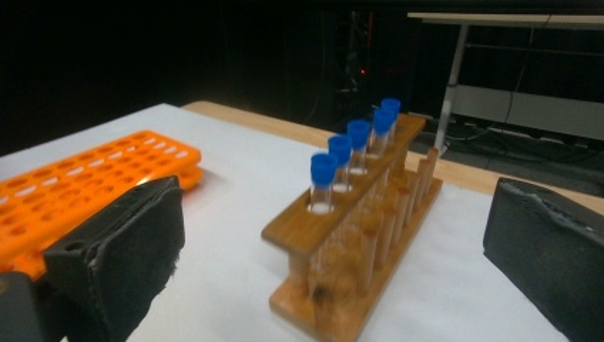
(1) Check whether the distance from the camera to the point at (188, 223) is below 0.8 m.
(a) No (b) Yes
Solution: (b) Yes
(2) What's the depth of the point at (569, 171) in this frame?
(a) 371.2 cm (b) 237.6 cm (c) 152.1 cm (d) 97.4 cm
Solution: (c) 152.1 cm
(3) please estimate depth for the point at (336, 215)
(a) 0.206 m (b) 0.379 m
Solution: (a) 0.206 m
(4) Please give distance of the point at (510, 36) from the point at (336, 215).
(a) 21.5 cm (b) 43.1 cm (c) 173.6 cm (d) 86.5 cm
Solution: (c) 173.6 cm
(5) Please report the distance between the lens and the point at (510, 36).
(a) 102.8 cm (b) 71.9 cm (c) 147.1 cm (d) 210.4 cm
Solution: (c) 147.1 cm
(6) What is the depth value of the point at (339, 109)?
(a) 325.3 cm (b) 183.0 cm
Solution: (b) 183.0 cm
